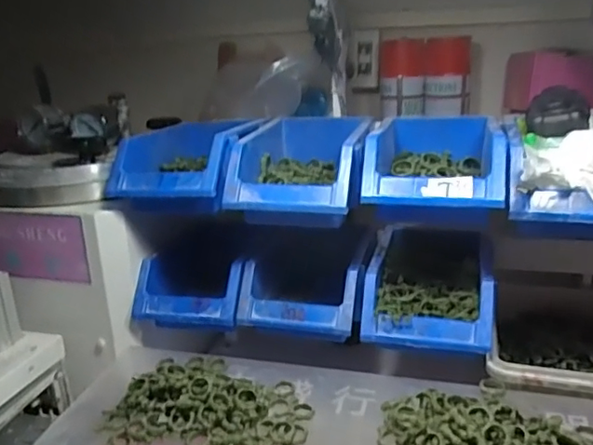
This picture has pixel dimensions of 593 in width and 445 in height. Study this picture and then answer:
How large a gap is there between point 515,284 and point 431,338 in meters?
0.195

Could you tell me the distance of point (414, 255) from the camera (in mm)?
585

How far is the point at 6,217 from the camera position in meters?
0.609

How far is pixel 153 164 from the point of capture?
61.0cm

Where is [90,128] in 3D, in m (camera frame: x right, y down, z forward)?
(-0.242, -0.110, 0.647)

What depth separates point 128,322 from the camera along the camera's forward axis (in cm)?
60.8

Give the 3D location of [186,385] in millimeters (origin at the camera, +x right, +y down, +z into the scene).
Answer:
(-94, 140, 467)

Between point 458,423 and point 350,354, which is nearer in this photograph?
point 458,423

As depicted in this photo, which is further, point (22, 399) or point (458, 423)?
point (22, 399)

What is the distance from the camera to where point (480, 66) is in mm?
816

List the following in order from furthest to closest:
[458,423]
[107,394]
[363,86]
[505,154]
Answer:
[363,86], [107,394], [505,154], [458,423]

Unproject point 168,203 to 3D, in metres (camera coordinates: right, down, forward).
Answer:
(-0.148, -0.022, 0.637)

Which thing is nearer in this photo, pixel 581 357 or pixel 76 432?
pixel 76 432

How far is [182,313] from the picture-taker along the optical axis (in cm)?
58.2

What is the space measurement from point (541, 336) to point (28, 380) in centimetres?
54.3

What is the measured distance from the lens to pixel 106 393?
0.514 m

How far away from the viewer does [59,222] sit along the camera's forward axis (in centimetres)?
59.3

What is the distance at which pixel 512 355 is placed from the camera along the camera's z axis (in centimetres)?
59.2

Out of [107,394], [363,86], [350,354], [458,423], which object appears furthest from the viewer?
[363,86]

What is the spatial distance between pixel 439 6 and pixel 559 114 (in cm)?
47.3

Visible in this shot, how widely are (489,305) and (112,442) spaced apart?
0.346m

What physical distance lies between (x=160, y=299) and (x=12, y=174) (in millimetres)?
208

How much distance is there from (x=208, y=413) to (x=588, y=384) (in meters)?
0.322
